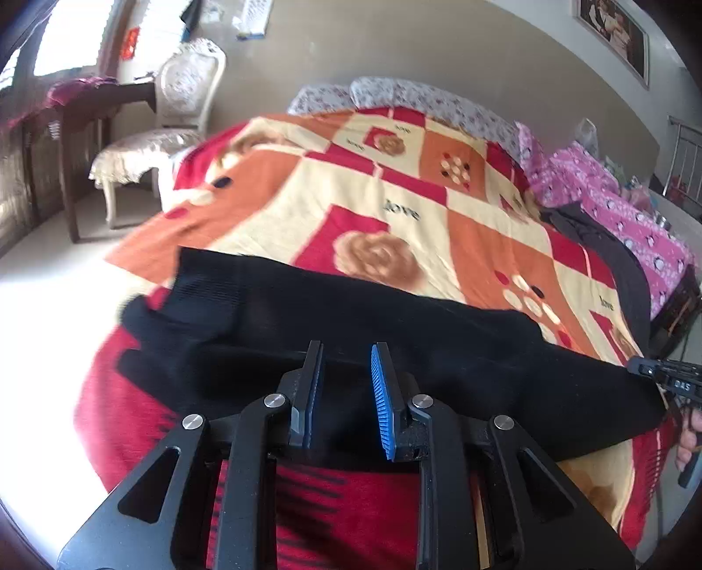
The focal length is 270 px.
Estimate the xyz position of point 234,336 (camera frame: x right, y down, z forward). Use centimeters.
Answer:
(-6.5, 2.9, 14.3)

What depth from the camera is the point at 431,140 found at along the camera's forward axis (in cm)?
81.3

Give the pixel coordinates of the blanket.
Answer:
[395, 210]

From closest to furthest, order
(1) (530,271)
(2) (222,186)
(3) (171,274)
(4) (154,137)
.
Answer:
1. (3) (171,274)
2. (2) (222,186)
3. (1) (530,271)
4. (4) (154,137)

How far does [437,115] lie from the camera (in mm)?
899

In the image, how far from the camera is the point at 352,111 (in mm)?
860

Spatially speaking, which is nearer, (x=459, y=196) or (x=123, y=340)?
(x=123, y=340)

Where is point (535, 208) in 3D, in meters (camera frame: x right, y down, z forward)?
(0.792, -0.332, 0.906)

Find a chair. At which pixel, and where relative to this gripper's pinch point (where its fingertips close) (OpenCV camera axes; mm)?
(175,101), offset (-943, -1057, 868)

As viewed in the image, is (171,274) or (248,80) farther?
(248,80)

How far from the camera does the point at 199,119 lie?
1099 millimetres

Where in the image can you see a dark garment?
(614, 254)

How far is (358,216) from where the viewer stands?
0.36 metres

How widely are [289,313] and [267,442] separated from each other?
0.11 meters

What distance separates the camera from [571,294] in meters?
0.37

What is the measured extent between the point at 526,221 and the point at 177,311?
0.58m

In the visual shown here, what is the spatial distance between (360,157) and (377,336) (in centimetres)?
61.1

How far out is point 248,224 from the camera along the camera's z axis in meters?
0.29

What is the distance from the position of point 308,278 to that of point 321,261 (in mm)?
80

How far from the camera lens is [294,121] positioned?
66.4cm

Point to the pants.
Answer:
[395, 333]
